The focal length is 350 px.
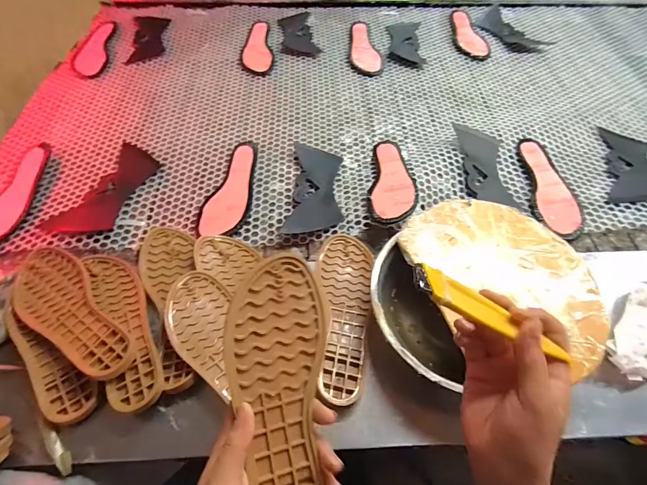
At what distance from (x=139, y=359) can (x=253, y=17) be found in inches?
36.16

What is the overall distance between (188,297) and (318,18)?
86.1 centimetres

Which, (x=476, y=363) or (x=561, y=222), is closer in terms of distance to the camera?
(x=476, y=363)

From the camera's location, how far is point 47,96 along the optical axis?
2.415ft

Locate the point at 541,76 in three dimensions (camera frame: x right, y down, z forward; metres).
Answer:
(0.514, -0.391, 0.822)

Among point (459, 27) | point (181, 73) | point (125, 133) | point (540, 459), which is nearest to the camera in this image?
point (540, 459)

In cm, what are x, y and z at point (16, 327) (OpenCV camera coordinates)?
(-37.4, 10.3, 42.5)

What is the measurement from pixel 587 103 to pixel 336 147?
576 millimetres

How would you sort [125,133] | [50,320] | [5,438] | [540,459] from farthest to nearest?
[125,133] > [50,320] > [5,438] > [540,459]

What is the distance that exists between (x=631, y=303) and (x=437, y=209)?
281mm

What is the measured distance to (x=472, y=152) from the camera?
2.114 feet

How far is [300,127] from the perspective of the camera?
0.711m

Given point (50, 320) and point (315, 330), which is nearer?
point (315, 330)

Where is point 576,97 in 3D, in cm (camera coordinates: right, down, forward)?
(56.4, -32.3, 77.8)

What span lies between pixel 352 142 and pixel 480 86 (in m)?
0.356

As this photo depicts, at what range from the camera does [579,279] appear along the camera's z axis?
1.361 feet

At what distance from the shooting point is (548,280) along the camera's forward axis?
41.5 centimetres

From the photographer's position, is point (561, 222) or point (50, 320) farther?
point (561, 222)

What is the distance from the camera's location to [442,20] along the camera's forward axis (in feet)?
3.124

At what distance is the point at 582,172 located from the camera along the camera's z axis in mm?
653

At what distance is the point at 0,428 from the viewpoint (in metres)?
0.356

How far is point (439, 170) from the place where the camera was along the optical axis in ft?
2.033

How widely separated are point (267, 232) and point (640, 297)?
531mm
